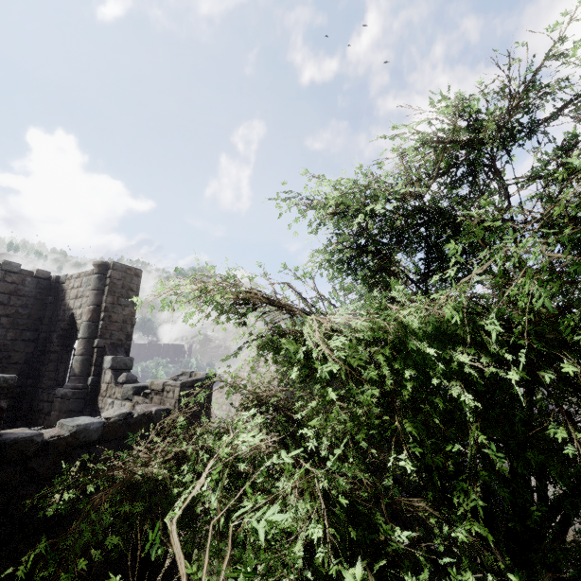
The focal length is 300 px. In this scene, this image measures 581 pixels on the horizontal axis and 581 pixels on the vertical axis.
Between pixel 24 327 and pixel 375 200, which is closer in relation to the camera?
pixel 375 200

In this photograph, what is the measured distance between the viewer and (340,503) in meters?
3.84

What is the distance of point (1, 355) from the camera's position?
41.5 ft

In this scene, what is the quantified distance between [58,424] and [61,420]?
0.31ft

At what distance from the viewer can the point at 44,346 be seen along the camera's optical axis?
44.7 feet

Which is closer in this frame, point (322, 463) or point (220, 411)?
point (322, 463)

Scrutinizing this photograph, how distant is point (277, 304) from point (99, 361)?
10.9 m

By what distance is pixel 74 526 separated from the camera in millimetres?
3008

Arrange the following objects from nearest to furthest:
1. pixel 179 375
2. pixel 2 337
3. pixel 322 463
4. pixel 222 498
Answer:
pixel 222 498
pixel 322 463
pixel 179 375
pixel 2 337

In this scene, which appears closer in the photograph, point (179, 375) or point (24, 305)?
point (179, 375)

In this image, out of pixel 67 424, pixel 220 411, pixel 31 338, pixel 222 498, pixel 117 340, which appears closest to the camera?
pixel 222 498

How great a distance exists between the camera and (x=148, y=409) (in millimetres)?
8216

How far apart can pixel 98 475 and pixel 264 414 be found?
2283mm

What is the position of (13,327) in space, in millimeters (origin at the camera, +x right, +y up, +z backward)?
(-11871, -1600, -13049)

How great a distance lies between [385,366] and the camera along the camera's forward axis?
2523 millimetres

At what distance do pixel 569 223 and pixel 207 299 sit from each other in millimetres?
2596

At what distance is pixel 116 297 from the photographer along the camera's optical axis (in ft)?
39.0

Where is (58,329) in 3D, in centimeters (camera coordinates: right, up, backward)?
(-1021, -172, -1337)

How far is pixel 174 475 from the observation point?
12.3 ft

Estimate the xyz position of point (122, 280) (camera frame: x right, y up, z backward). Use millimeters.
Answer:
(-6717, 401, -12137)

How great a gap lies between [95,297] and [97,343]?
1796 mm

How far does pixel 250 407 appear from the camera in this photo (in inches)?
203

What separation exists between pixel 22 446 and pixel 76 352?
237 inches
